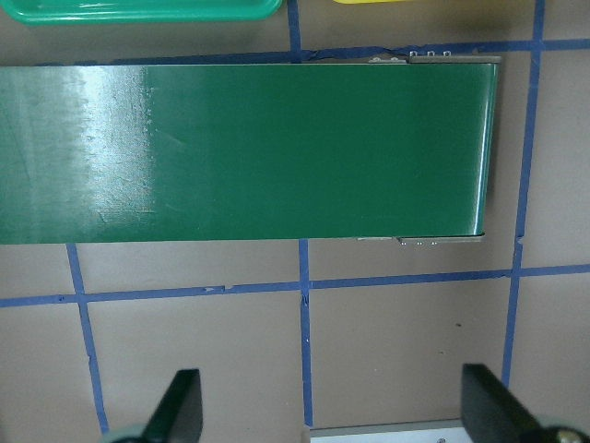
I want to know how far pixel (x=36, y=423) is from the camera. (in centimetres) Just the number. 51.1
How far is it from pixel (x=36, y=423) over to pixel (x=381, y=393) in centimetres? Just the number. 41.6
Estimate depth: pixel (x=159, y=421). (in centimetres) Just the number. 11.2
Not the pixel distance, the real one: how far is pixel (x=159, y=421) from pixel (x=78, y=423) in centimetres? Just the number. 49.8
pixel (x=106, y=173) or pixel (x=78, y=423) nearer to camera pixel (x=106, y=173)
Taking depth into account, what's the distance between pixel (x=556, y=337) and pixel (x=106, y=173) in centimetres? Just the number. 52.2
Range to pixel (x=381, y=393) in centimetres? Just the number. 51.7
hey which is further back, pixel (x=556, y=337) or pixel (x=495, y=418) pixel (x=556, y=337)
